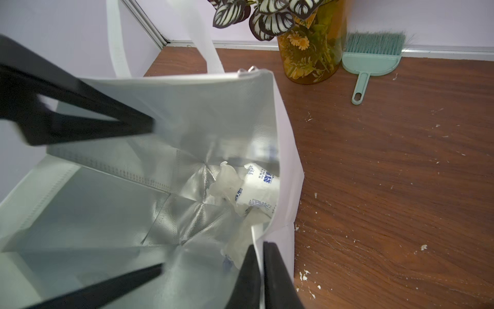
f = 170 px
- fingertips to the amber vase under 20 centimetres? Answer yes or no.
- No.
